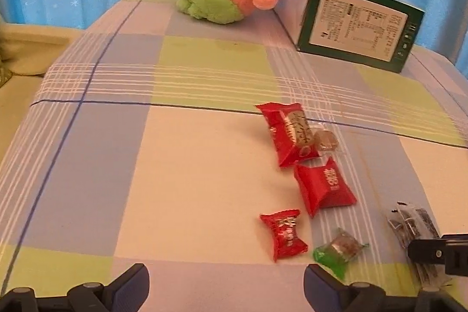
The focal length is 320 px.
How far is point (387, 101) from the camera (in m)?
0.407
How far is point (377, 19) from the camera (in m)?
0.409
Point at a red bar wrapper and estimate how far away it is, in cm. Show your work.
Pixel: (289, 131)
Endpoints: (271, 137), (308, 123)
Size in the image = √((308 - 271)² + (137 - 123)²) = 40 px
Real size ≈ 3.6 cm
Distance = focal length · real size / size in the image = 320 · 3.6 / 40 = 28.8 cm
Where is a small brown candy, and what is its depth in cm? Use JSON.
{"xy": [326, 140], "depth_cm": 31.3}
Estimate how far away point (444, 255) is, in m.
0.181
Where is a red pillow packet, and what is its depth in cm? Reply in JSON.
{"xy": [324, 186], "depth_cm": 24.6}
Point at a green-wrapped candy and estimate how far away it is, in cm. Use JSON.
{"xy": [337, 252], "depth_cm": 22.7}
